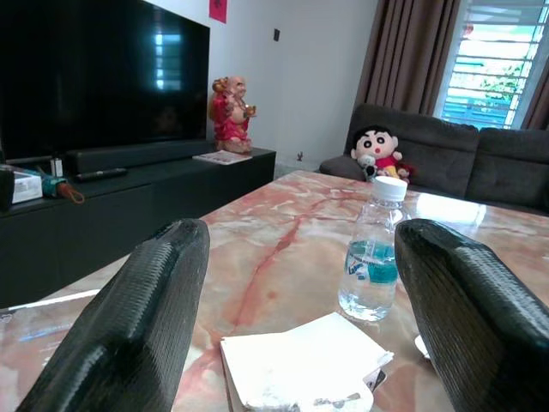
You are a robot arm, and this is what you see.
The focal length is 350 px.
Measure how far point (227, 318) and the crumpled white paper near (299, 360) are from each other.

approx. 86 millimetres

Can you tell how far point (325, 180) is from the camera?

approx. 874 millimetres

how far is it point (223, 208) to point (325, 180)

approx. 356 millimetres

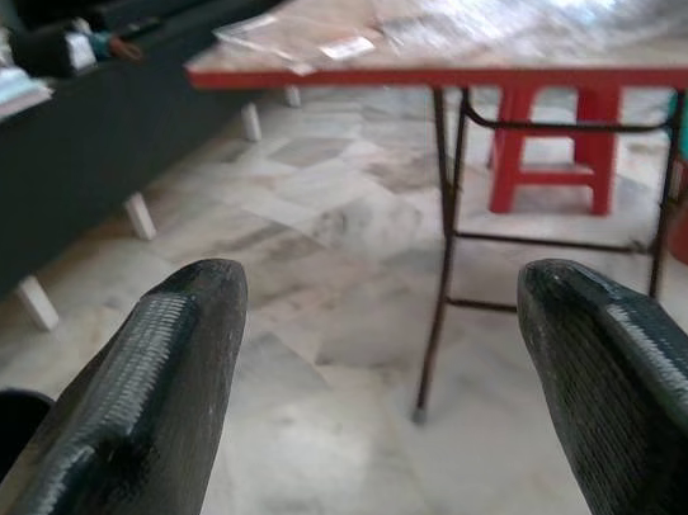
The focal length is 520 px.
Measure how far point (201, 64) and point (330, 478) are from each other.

approx. 710 millimetres

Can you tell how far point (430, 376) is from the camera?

approx. 966 millimetres

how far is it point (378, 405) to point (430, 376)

approx. 127 millimetres

